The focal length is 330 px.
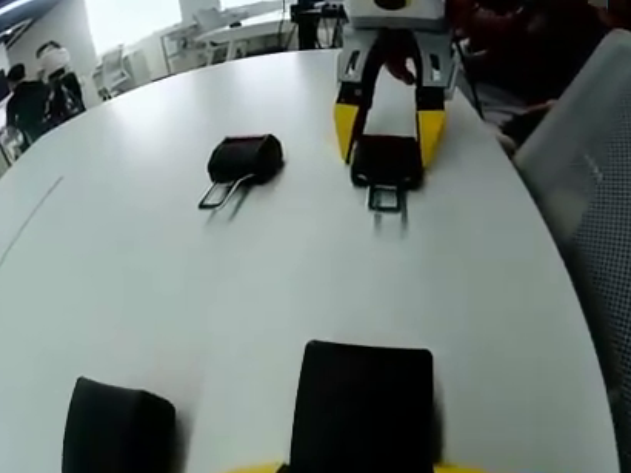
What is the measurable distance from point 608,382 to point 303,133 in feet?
1.063

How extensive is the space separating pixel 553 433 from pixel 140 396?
19.0 centimetres

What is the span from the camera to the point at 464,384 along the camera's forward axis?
5.04 inches

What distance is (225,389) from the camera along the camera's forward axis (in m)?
0.139

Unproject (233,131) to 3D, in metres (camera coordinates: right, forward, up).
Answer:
(-0.090, 0.337, 0.116)

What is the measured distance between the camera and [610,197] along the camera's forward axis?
160mm

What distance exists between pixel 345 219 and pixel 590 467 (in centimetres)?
20.6

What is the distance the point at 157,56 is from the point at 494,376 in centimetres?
479.9

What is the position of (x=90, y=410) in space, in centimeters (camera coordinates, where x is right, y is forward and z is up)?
(-10.4, 10.4, -6.9)

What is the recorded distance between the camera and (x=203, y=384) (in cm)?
14.1

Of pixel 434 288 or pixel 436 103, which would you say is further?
pixel 436 103

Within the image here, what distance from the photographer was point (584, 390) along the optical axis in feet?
0.369

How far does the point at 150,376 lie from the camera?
0.147 meters

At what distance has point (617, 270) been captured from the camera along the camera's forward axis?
5.71 inches

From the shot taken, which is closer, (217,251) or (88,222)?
(217,251)

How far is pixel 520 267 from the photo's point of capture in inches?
6.81

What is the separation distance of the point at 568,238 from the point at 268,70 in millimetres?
527

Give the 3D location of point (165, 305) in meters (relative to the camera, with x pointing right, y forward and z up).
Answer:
(-0.091, 0.179, -0.037)

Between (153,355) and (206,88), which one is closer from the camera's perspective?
(153,355)

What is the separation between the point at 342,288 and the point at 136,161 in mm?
300

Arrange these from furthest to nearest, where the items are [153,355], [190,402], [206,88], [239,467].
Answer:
[206,88], [153,355], [190,402], [239,467]

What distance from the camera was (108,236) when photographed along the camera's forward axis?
23.8 cm

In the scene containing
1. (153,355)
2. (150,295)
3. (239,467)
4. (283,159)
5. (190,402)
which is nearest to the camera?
(239,467)
